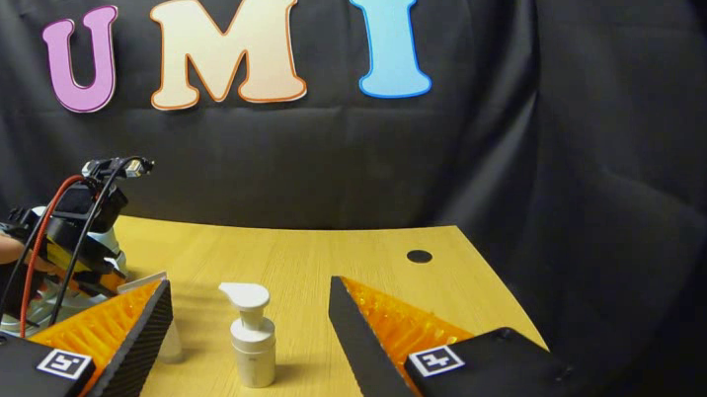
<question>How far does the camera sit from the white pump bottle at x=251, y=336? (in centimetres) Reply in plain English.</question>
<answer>The camera is separated from the white pump bottle at x=251, y=336 by 28.0 cm.</answer>
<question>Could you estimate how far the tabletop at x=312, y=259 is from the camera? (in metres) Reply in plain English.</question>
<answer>Measured from the camera, the tabletop at x=312, y=259 is 0.645 m away.</answer>
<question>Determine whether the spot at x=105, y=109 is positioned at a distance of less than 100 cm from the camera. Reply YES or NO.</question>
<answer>YES.</answer>
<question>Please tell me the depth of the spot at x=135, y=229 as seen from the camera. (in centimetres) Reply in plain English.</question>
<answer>Seen from the camera, the spot at x=135, y=229 lies at a depth of 65.0 cm.</answer>
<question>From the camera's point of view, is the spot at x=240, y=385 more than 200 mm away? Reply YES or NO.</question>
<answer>YES.</answer>
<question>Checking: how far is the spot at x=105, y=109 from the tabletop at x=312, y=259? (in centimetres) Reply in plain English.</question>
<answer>The Euclidean distance from the spot at x=105, y=109 to the tabletop at x=312, y=259 measures 66.0 cm.</answer>
